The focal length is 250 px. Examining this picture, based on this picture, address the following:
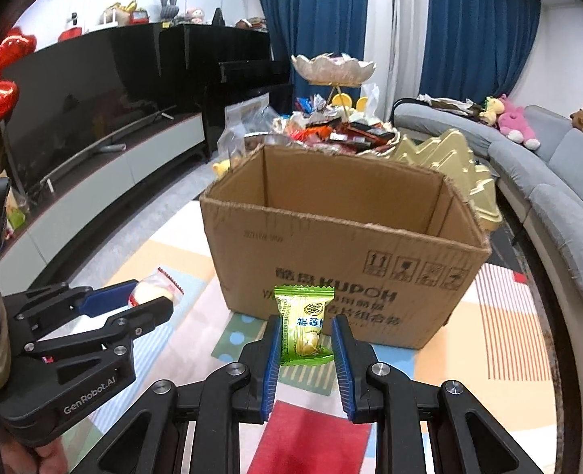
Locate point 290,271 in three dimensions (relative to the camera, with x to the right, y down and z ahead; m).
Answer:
(-0.001, 0.029, 0.205)

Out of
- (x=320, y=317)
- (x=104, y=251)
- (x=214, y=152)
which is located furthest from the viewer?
(x=214, y=152)

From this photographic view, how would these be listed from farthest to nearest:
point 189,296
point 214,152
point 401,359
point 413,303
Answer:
point 214,152
point 189,296
point 401,359
point 413,303

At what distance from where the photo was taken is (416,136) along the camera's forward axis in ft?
5.101

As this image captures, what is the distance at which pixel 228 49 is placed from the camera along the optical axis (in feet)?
5.486

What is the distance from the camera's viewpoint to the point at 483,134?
1.309 meters

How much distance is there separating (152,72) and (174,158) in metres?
0.692

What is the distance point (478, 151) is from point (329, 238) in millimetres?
1873

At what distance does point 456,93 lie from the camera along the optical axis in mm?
1775

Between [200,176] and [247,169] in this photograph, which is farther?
[200,176]

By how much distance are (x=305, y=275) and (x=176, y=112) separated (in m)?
1.888

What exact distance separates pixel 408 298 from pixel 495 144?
5.935 feet

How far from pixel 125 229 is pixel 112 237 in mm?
94

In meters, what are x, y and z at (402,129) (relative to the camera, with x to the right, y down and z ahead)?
(0.802, -0.807, 1.591)

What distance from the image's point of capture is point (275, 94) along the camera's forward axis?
1.987 m

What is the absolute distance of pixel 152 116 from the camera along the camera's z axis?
1.381 metres

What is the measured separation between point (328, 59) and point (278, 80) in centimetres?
206.0

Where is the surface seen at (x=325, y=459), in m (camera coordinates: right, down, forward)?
(0.027, 0.197, 0.154)

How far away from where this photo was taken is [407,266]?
0.544 ft

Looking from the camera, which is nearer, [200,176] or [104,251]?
[104,251]

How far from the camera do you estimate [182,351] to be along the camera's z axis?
0.244 m

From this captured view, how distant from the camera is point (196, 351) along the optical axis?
0.245 metres

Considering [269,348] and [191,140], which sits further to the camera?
[191,140]
